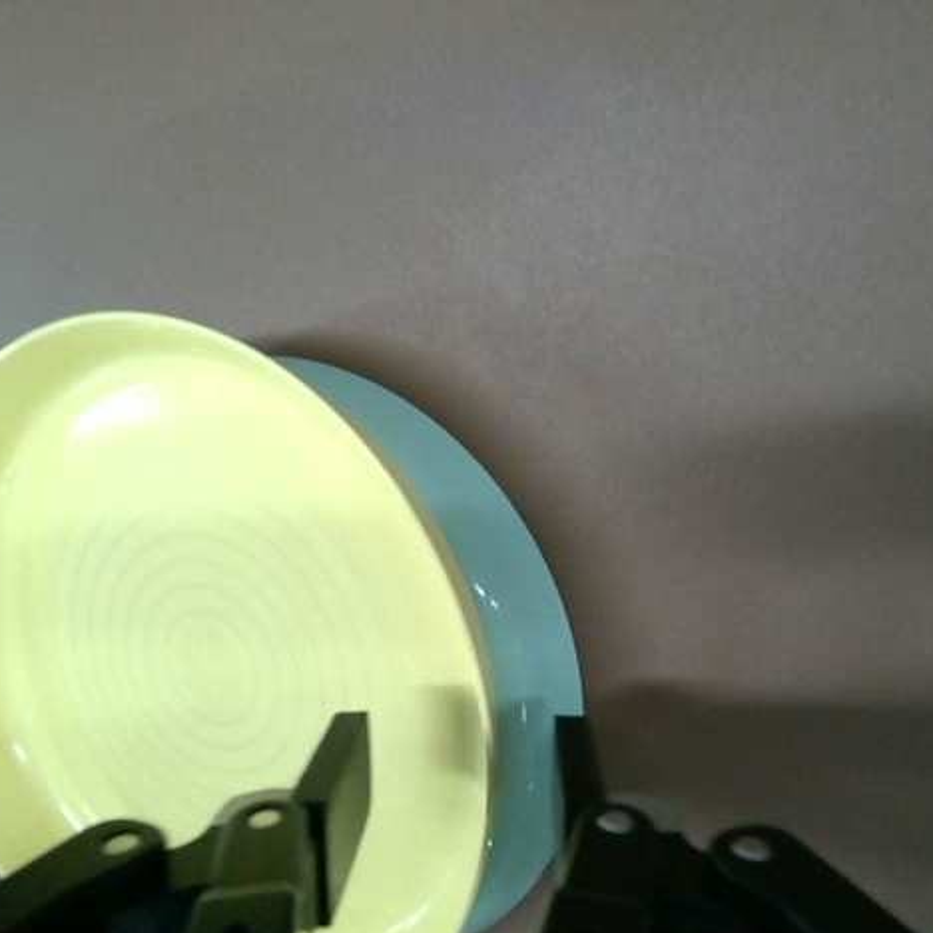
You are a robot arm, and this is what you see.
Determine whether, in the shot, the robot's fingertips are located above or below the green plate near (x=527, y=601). below
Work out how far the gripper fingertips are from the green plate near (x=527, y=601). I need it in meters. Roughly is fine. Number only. 0.04
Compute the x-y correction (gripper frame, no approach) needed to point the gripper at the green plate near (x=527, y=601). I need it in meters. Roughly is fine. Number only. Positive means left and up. -0.01, 0.03
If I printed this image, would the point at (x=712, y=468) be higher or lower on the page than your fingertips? higher
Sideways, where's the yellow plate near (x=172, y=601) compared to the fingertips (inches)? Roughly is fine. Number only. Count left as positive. 3
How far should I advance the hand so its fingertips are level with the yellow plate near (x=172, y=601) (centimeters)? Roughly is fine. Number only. 6
